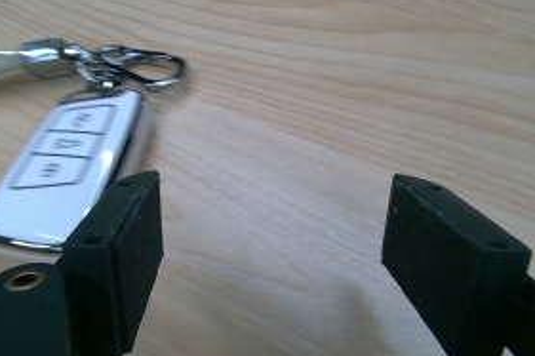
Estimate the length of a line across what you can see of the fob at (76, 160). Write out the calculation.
Real span ≈ 6.5 cm
Edge pixels: (7, 244), (134, 92)
Span in pixels = √((134 − 7)² + (244 − 92)²) = 198 px
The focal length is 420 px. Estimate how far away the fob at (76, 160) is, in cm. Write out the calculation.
Distance = focal length × real span / span in pixels = 420 × 6.5 / 198 = 13.8 cm
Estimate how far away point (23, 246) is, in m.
0.120
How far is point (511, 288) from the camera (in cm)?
6.7
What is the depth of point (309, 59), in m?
0.172
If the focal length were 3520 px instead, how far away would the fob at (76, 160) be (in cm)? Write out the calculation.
Distance = focal length × real span / span in pixels = 3520 × 6.5 / 198 = 115.6 cm
